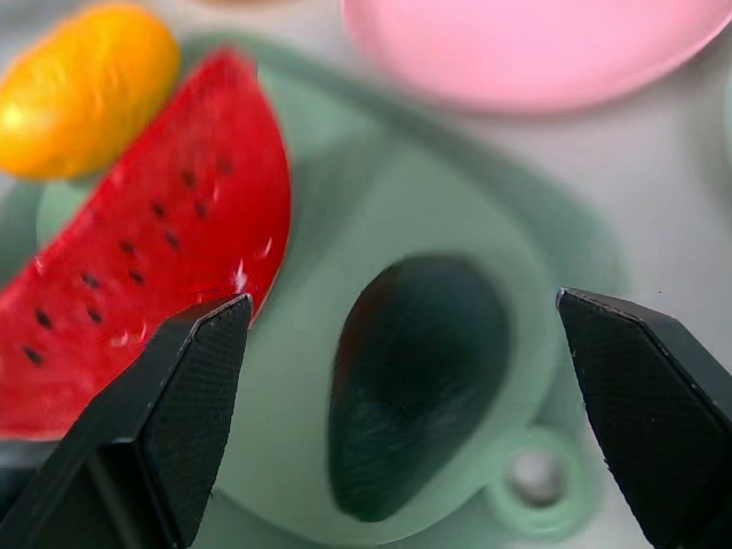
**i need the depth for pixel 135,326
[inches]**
About 6.1 inches

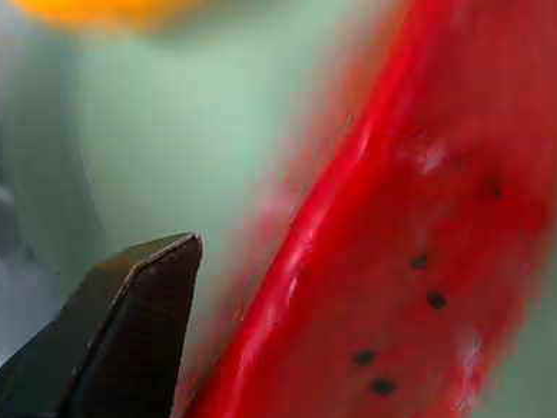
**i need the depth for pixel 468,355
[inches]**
About 3.6 inches

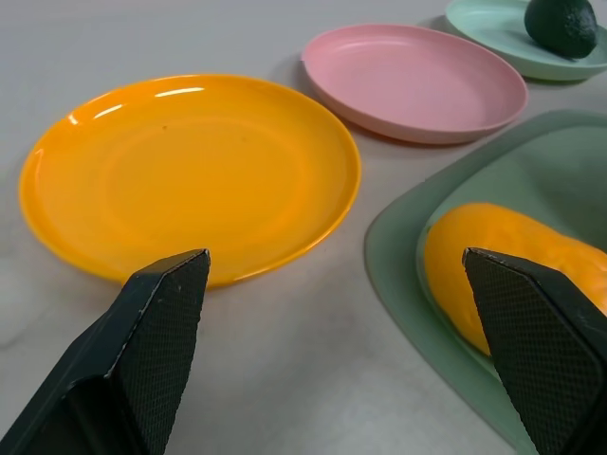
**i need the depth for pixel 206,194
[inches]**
About 9.2 inches

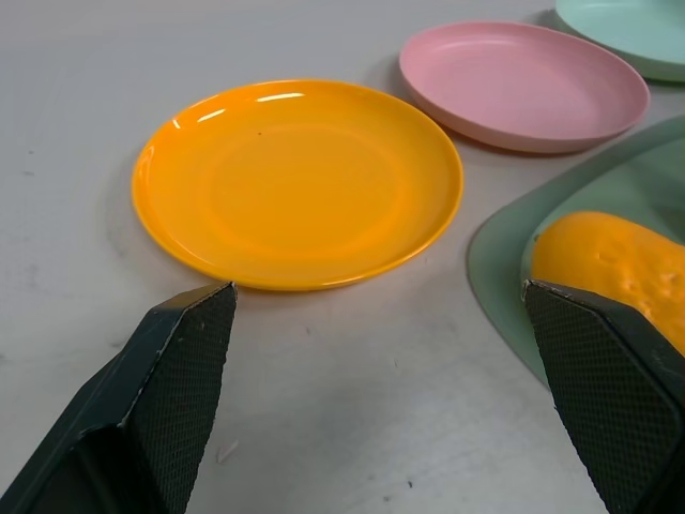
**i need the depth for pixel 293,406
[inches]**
About 7.1 inches

